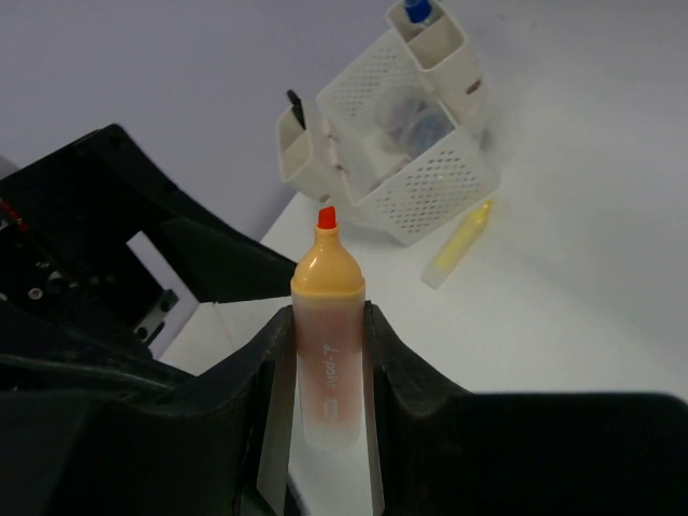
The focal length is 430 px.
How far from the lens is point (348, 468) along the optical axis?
1.371ft

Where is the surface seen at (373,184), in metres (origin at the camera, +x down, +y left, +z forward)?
(-0.091, -0.033, 0.503)

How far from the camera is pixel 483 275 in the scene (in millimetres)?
406

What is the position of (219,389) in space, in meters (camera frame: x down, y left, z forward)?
(0.024, 0.023, 0.079)

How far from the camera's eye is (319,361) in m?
0.144

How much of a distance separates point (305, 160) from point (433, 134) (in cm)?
13.7

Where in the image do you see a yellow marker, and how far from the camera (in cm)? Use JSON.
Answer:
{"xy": [457, 245], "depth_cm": 42.2}

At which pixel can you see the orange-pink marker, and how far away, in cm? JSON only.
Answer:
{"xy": [328, 356], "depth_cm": 14.3}

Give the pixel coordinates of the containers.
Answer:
(392, 161)

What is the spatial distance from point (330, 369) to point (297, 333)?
0.018 m

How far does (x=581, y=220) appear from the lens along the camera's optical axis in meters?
0.367

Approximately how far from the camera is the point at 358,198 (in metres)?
0.429

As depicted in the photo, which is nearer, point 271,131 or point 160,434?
point 160,434

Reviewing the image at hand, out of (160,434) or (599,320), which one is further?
(599,320)

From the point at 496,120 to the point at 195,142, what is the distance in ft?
1.226

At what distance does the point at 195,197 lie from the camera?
1.944 ft

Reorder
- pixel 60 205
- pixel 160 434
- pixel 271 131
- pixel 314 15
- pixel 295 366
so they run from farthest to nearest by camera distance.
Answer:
pixel 271 131, pixel 314 15, pixel 60 205, pixel 295 366, pixel 160 434

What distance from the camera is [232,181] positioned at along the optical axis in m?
0.609

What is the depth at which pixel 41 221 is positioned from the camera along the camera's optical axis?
0.172 m

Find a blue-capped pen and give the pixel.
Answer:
[416,12]

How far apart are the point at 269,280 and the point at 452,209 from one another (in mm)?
284
